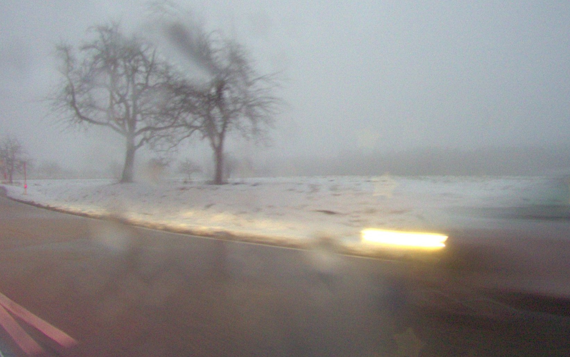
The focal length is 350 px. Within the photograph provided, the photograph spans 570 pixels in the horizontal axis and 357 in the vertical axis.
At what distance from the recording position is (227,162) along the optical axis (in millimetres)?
18473

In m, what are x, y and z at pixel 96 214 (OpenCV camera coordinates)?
(-7.35, 1.34, 13.21)

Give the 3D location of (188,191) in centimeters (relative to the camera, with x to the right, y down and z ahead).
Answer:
(-437, 57, 1551)

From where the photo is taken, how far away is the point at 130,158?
21163mm

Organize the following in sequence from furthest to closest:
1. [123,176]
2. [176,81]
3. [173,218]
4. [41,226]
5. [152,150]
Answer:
[123,176] → [152,150] → [173,218] → [41,226] → [176,81]

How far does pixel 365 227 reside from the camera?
9.34 meters

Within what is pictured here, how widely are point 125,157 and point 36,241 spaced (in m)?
13.9

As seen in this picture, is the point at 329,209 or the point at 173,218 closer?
the point at 329,209

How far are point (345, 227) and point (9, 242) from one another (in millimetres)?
8263

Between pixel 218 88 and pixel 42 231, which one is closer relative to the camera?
pixel 218 88

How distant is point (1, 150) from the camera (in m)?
49.8

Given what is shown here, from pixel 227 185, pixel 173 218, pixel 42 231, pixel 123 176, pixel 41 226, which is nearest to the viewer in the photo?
pixel 42 231

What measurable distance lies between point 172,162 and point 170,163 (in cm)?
20

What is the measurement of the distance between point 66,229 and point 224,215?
4875 millimetres

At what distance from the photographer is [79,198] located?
2149cm

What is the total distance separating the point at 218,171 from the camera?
16.5 meters

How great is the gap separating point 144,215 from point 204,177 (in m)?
3.98

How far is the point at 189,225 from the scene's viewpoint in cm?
1052

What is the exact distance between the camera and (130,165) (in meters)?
21.1

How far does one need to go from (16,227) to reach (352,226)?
9979 mm

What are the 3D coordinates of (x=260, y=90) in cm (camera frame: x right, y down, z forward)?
(-15, -53, 211)

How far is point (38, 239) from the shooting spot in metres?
8.17

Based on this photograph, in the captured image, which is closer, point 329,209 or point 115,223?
point 329,209
